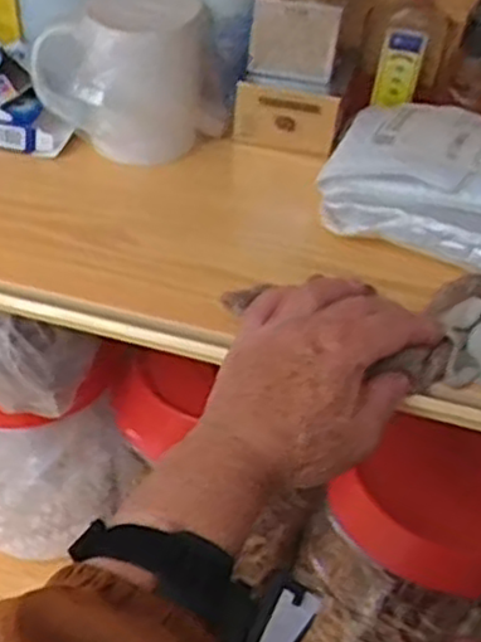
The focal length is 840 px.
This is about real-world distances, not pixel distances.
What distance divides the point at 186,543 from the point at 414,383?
184 mm

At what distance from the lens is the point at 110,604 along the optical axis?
0.30m

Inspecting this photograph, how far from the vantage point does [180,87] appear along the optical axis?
61.9 cm

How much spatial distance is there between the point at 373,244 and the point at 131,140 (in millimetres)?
184

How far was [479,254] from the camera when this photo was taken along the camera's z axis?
1.838 ft

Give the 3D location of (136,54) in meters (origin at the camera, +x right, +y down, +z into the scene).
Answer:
(-0.070, -0.169, 0.581)

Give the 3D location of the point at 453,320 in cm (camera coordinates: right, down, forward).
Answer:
(12.0, 0.3, 50.6)

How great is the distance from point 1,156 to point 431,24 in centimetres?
31.5

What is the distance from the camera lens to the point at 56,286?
54.2 centimetres

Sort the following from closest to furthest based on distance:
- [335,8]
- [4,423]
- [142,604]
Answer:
[142,604]
[335,8]
[4,423]

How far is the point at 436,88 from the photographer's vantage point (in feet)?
2.14

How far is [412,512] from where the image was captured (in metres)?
0.69

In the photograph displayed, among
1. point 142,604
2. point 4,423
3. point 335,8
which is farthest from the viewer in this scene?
point 4,423

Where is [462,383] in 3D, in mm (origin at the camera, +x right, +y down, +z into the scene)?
(123, 38, 493)

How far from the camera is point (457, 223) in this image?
56.5cm

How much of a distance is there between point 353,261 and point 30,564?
560 mm

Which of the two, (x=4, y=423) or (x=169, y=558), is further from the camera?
(x=4, y=423)

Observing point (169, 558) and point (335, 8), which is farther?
point (335, 8)

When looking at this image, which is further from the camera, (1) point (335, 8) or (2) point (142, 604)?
(1) point (335, 8)

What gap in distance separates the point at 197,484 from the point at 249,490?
0.083ft

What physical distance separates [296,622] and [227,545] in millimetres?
53

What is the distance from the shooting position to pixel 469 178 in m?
0.57

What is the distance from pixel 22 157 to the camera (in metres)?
0.64
